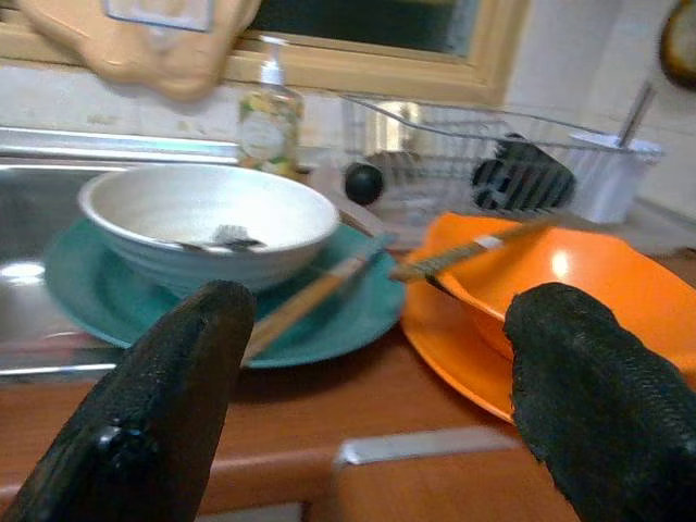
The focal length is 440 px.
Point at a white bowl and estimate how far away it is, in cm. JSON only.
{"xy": [144, 207], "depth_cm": 32.7}
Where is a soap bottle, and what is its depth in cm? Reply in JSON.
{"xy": [269, 109], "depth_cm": 54.6}
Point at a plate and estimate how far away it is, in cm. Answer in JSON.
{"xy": [110, 299], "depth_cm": 26.9}
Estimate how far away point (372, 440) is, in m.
0.222
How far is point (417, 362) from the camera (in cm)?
27.7
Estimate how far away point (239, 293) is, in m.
0.096
